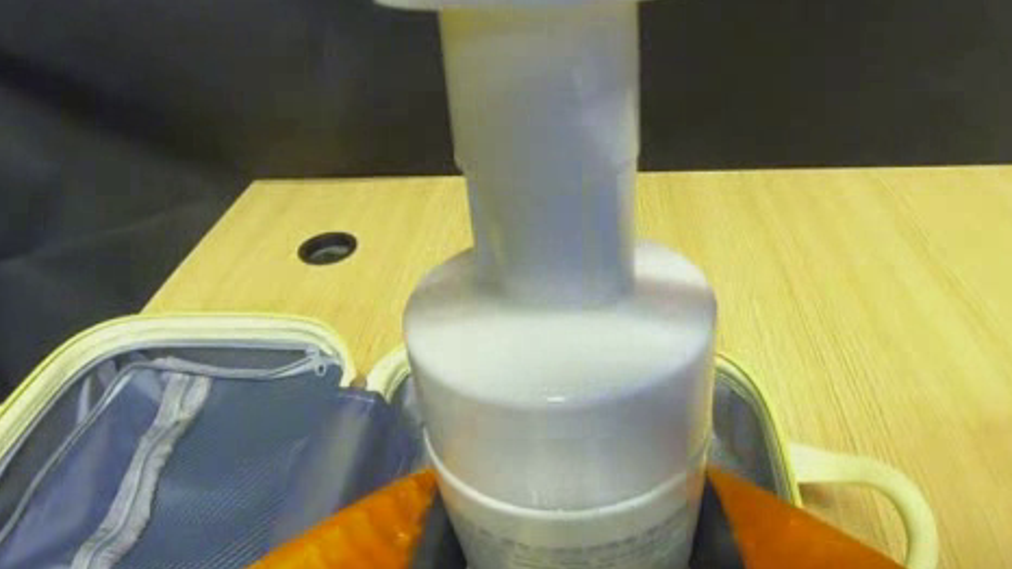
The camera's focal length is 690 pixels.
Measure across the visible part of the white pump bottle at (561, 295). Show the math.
Real span ≈ 4.4 cm
Endpoints: (408, 305), (711, 287)
Span in pixels = √((711 - 408)² + (305 - 287)²) = 304 px
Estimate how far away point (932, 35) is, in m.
0.583
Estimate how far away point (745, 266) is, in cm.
54.9
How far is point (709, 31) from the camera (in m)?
0.586
